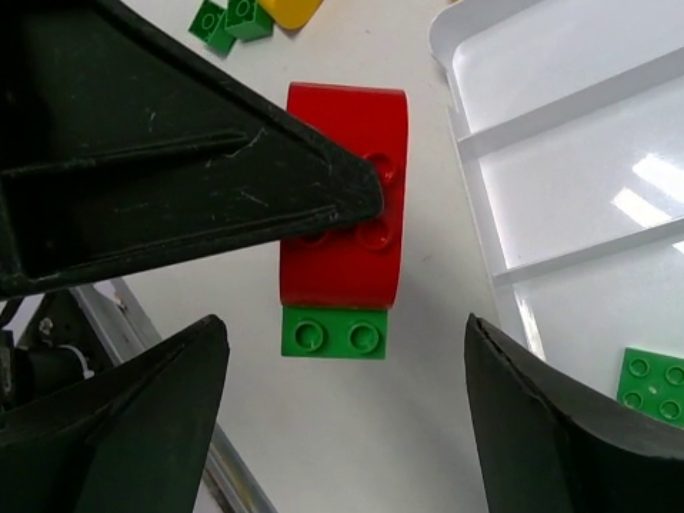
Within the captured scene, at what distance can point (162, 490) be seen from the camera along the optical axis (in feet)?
0.344

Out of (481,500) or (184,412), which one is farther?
(481,500)

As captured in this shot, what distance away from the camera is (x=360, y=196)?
0.135 m

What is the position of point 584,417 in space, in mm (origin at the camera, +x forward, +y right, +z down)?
(80, 36, 24)

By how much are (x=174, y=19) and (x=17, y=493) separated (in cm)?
53.4

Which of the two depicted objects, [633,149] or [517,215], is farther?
[517,215]

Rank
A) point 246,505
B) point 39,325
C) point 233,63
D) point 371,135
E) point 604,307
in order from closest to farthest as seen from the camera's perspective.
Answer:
point 371,135, point 604,307, point 246,505, point 233,63, point 39,325

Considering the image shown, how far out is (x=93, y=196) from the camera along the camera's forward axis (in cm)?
12.3

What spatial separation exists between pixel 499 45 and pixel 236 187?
272 millimetres

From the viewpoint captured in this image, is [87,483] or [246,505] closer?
[87,483]

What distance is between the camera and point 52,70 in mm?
120

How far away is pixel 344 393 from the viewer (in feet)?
1.220

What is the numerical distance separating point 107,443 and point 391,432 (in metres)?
0.287

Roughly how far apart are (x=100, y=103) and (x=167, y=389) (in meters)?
0.063

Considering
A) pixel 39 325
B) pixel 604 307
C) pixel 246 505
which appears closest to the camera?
pixel 604 307

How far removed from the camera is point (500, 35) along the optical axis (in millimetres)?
344

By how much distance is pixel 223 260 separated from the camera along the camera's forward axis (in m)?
0.449

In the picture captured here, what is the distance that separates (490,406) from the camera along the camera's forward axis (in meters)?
0.119

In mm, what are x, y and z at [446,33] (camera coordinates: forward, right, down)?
(347, 65, -139)

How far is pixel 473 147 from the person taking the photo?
32.7cm

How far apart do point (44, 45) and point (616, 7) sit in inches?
11.89

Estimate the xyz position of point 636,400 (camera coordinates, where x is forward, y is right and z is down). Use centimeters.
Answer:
(25.7, 14.0, 6.9)

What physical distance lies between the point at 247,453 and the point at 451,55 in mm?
312
